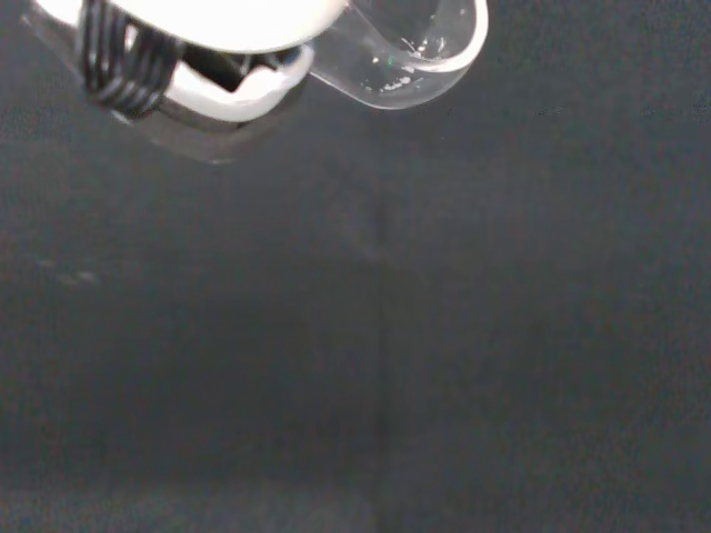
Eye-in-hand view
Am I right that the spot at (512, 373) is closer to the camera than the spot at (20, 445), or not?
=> no
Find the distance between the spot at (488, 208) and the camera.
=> 26.3cm
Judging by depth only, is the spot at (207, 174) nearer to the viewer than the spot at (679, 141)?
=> yes
